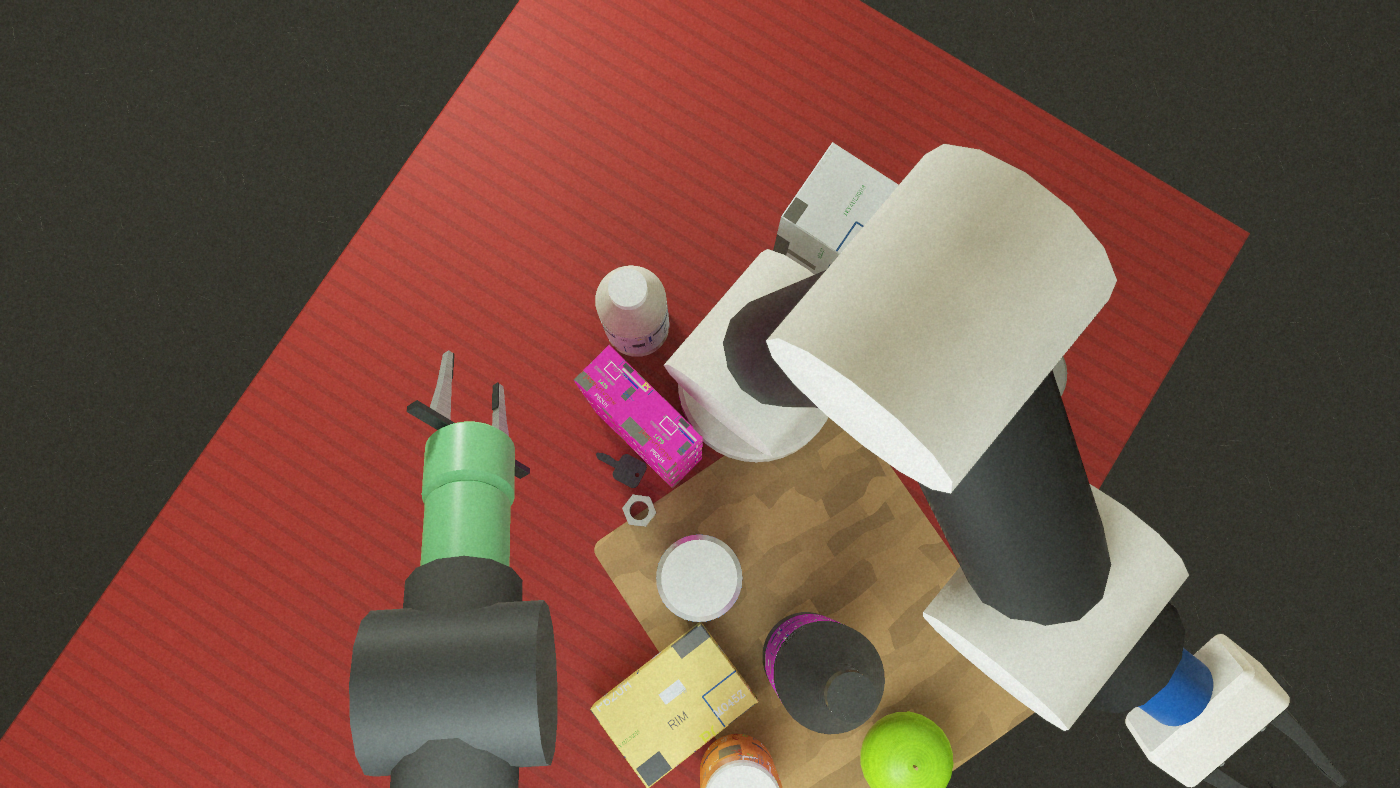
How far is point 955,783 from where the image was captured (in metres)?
1.780

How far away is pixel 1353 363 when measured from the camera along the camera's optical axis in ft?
6.142

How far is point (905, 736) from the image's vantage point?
93.5 cm

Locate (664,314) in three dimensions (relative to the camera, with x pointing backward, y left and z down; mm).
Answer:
(-954, 29, -65)

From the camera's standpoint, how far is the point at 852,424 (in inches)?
21.33

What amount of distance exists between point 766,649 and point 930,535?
0.179 metres

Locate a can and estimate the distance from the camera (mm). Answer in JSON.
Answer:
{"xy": [699, 578], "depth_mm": 894}

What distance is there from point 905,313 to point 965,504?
0.443ft

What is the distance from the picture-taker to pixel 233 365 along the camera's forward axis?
6.134ft

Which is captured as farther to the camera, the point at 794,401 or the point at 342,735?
the point at 342,735

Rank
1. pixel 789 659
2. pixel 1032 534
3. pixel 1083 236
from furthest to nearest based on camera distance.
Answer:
pixel 789 659
pixel 1032 534
pixel 1083 236

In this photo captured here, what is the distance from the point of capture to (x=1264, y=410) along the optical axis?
6.107 ft

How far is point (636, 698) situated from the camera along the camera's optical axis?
3.135 feet

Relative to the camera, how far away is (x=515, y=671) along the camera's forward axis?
669 millimetres

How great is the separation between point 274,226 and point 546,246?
101.9 centimetres

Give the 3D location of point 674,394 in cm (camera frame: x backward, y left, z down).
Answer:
(-103.8, 2.3, 0.0)

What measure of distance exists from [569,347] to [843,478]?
0.880 feet

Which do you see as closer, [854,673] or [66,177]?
[854,673]
